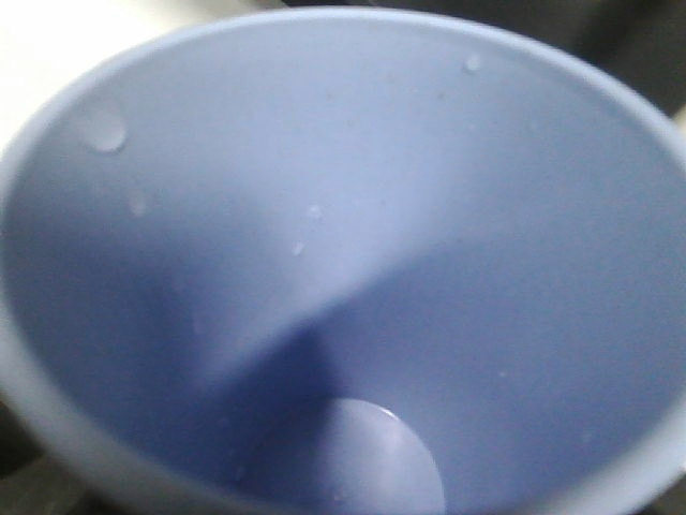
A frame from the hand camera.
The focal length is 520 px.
### checking depth order, the surface at (378, 357) or the surface at (495, 284) nearer the camera?
The surface at (495, 284).

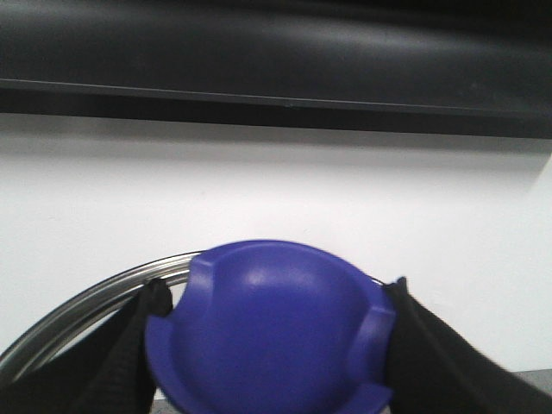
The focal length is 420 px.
### checking depth order, the surface at (472, 43) or the surface at (14, 63) nearer the camera?
The surface at (14, 63).

